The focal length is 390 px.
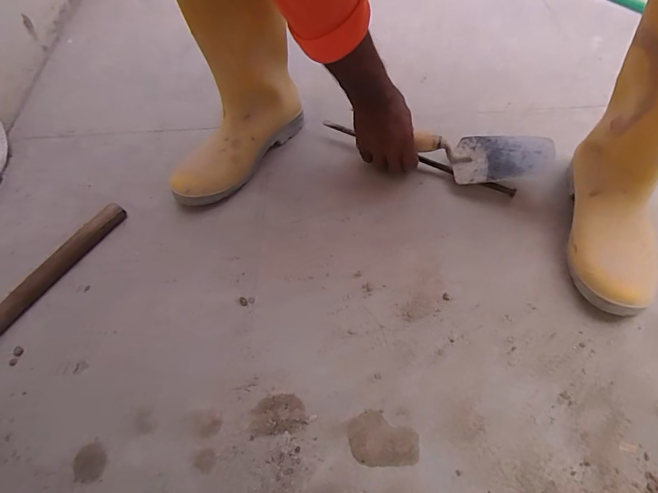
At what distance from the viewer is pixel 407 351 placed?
46.8 centimetres

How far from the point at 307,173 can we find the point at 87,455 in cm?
46.7

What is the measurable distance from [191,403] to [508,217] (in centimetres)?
49.0

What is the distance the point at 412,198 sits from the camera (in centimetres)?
59.6

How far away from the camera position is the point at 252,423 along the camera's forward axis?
439mm

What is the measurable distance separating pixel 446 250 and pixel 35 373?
1.821 ft

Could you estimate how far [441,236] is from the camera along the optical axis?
55.3 cm

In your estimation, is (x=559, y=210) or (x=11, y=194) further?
(x=11, y=194)

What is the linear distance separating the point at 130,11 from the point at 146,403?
0.966 metres

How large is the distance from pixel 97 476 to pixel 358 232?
0.422 meters

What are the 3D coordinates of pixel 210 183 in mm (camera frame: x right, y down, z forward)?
(-176, -94, 581)

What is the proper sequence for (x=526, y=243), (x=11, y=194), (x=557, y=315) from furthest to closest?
(x=11, y=194) > (x=526, y=243) > (x=557, y=315)

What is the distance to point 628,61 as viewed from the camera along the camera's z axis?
429mm

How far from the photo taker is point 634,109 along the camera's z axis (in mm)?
411

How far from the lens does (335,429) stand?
43.0 cm

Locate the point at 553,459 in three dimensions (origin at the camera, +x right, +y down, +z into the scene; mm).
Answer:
(233, 220, 399)

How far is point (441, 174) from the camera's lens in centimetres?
60.7

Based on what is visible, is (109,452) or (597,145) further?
(597,145)

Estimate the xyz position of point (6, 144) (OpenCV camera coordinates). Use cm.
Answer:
(-57.1, -18.2, 70.0)

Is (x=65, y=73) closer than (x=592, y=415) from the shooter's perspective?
No

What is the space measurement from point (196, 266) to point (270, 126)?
240mm

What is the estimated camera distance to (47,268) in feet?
1.823

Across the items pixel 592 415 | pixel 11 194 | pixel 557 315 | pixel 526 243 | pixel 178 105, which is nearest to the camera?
pixel 592 415
